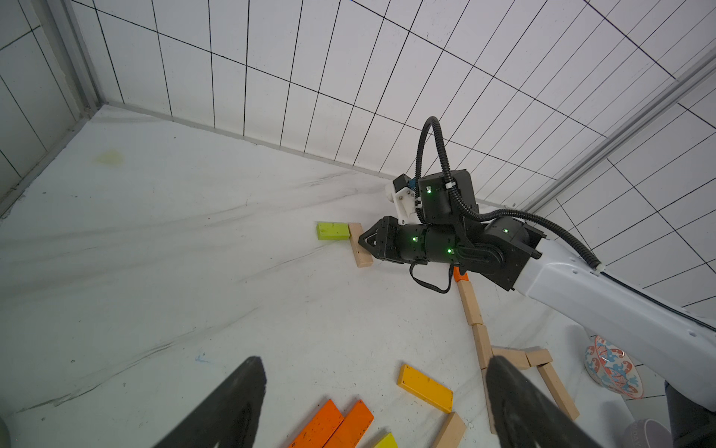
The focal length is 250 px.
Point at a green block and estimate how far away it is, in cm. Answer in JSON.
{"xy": [332, 230], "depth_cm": 47.7}
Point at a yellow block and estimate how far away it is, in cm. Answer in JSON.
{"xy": [414, 380], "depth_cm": 38.7}
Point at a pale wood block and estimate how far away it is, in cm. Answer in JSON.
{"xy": [466, 290], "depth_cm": 54.1}
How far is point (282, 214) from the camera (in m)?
0.472
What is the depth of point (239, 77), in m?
0.477
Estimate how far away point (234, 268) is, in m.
0.382
